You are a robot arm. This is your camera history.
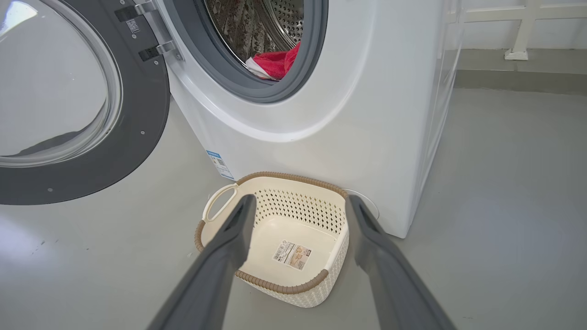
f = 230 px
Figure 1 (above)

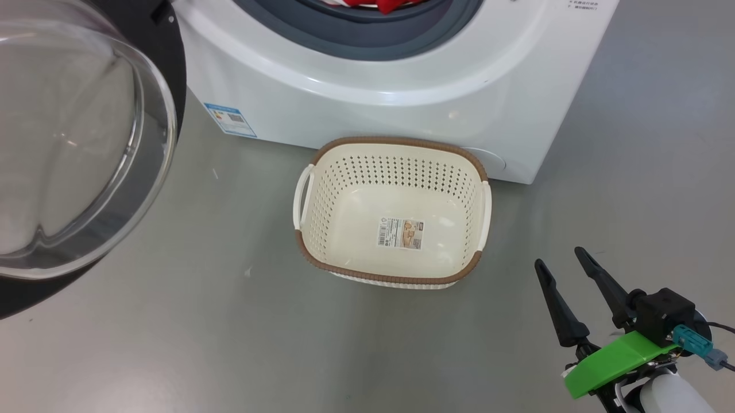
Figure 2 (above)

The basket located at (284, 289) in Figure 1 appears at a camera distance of 30.0 centimetres.
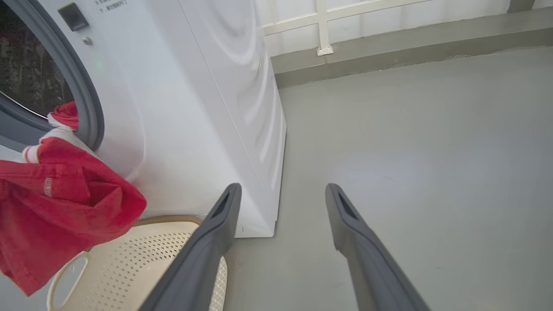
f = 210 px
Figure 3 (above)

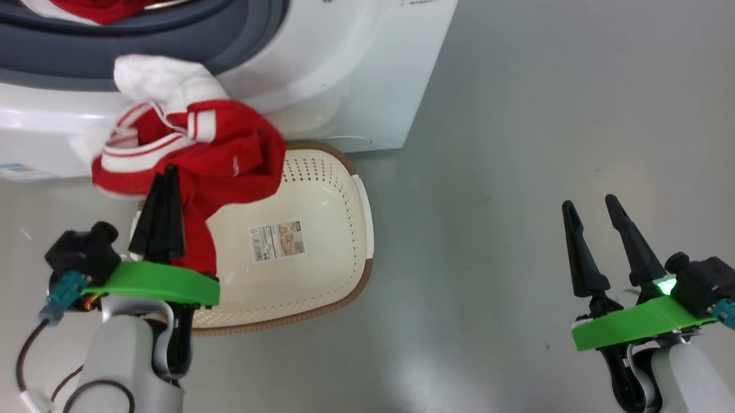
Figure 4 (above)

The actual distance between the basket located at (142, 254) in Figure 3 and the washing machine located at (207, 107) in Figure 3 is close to 42.1 centimetres.
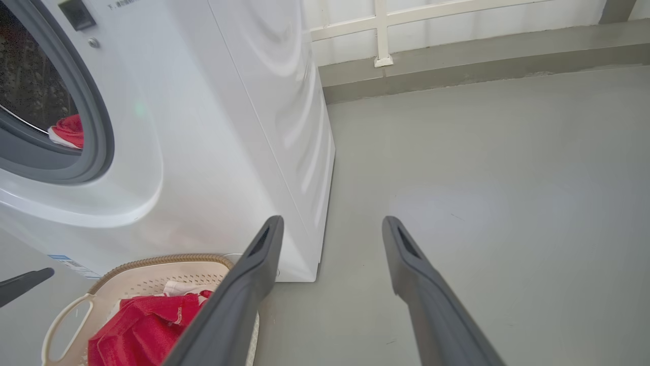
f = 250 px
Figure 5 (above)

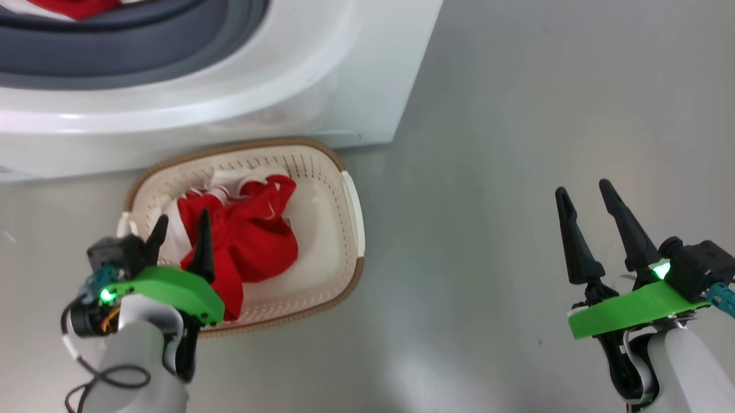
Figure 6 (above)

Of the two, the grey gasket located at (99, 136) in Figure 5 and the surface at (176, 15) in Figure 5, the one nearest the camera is the surface at (176, 15) in Figure 5.
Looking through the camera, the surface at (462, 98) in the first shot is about 77.9 centimetres away.
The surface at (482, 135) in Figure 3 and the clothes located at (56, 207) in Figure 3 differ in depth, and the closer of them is the clothes located at (56, 207) in Figure 3.
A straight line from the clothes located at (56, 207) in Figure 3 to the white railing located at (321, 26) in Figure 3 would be 98.6 centimetres long.
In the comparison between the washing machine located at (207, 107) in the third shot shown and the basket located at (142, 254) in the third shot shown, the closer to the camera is the washing machine.
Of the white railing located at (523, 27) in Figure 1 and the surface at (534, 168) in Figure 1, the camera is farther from the white railing located at (523, 27) in Figure 1.
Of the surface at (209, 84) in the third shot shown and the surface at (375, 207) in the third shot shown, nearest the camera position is the surface at (209, 84) in the third shot shown.
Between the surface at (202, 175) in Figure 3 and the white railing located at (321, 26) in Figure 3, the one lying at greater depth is the white railing located at (321, 26) in Figure 3.
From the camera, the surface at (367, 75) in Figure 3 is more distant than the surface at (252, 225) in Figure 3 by 45.5 centimetres.
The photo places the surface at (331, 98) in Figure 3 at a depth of 80.8 centimetres.
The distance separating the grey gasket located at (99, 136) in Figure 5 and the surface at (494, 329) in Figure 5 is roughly 55.5 centimetres.
